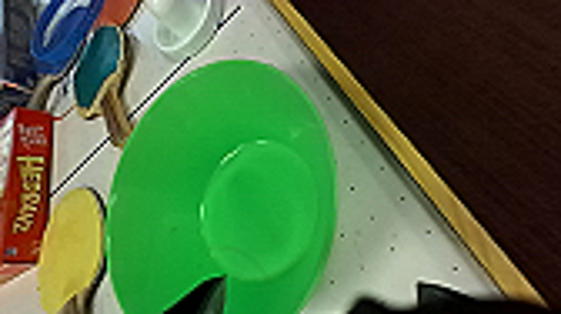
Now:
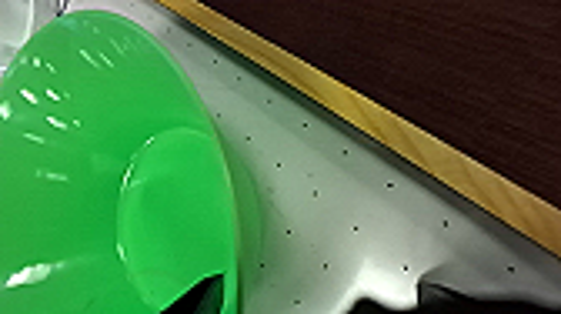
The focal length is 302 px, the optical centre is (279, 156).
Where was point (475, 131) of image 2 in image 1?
[518, 229]
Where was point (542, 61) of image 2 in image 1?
out of view
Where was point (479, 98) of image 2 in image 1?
[533, 200]
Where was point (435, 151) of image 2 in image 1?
[500, 267]
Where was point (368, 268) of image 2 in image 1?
out of view
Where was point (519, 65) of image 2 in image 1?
out of view
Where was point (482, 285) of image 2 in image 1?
out of view
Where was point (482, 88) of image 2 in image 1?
[540, 192]
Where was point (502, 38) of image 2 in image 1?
out of view
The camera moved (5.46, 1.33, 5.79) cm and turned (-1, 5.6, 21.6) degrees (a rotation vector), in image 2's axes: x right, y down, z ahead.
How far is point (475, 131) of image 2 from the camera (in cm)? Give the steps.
In image 1: (518, 229)
Lens distortion: small
Without the rotation = (518, 229) rotated by (1, -5.6, -21.6) degrees = (482, 138)
Parallax in x = 482 - 475 = 7 px, too small to triangulate
Estimated depth: about 74.0 cm
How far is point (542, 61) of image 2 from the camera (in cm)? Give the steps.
In image 1: out of view, so can't triangulate
Estimated depth: about 68.3 cm
